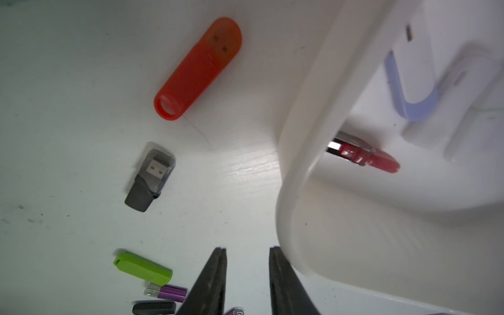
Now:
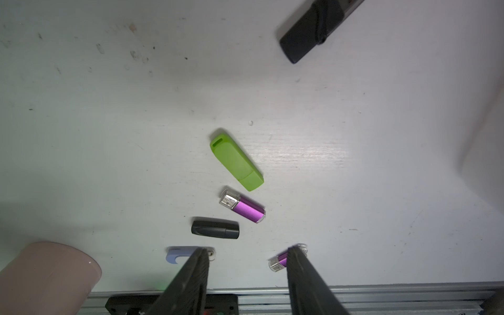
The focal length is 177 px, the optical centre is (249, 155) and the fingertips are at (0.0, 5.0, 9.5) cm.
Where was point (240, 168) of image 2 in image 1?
[145, 274]
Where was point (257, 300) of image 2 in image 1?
out of view
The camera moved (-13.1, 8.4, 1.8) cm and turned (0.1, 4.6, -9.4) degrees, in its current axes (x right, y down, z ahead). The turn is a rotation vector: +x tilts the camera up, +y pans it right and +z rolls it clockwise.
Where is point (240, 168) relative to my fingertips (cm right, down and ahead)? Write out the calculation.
In image 1: (145, 274)
Lens distortion: small
With the camera's turn undone = (145, 274) rotated by (-0.1, -4.6, 9.4) degrees = (105, 260)
Parallax in x = 105 - 240 = -135 px
Pixels from centre = 105 - 249 = -144 px
Depth = (focal length * move right - pixels from centre * move ahead) / parallax = (177 * (-13.1) - (-144) * 1.8) / (-135) = (-2318.7 - (-259.2)) / (-135) = -2059.5 / (-135) = 15.3 cm
Right of the camera = (x - centre x) * depth / focal length = (240 - 249) * 15.3 / 177 = -0.8 cm
Down from the camera = (y - centre y) * depth / focal length = (168 - 155) * 15.3 / 177 = 1.1 cm
From the fingertips = (right, down, depth) - fingertips = (-0.8, 1.1, 15.3) - (0.0, 5.0, 9.5) = (-0.8, -3.9, 5.8) cm
Would closing now pinch that exact spot? no
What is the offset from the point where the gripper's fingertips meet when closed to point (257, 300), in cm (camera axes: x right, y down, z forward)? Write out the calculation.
In image 1: out of view, so can't triangulate
Depth ~ 28.2 cm
Right of the camera ~ 1.2 cm
Down from the camera ~ 21.7 cm
From the fingertips = (right, down, depth) - fingertips = (1.2, 21.7, 28.2) - (0.0, 5.0, 9.5) = (1.2, 16.7, 18.7) cm
Would closing now pinch that exact spot? no
